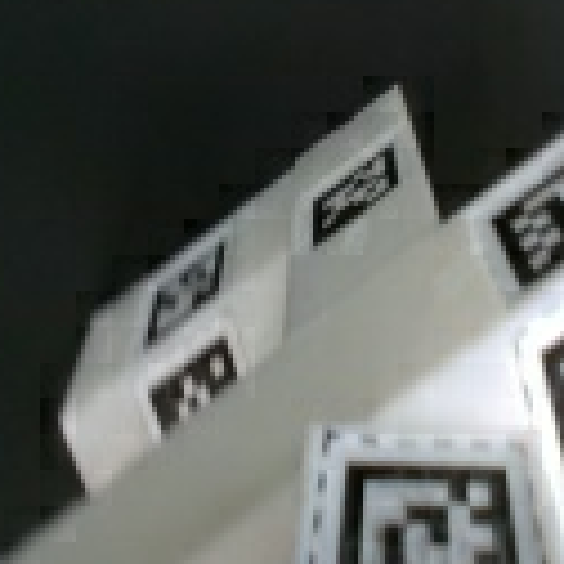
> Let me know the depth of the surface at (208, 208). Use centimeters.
19.9 cm
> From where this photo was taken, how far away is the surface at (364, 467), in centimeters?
8.1 cm
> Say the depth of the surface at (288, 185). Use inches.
7.5 in
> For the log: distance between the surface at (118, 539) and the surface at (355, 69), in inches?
3.9 in
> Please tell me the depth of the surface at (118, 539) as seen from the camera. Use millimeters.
121 mm
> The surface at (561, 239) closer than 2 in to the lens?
no
